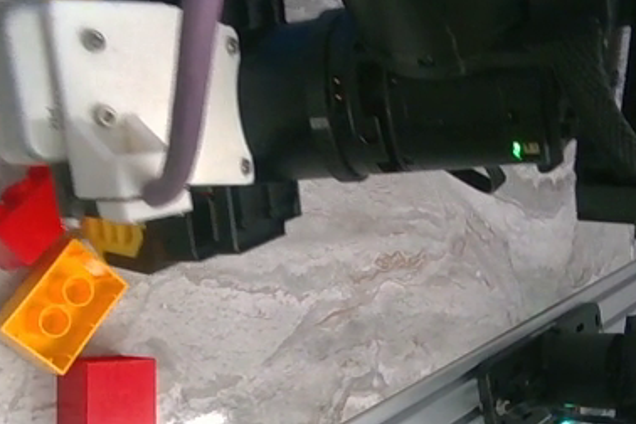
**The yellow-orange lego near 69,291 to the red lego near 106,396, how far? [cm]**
About 4.6 cm.

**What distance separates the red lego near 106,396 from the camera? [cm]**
About 27.3 cm.

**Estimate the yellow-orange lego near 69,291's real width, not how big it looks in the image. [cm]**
About 4.8 cm.

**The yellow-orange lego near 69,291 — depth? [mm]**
About 273 mm.

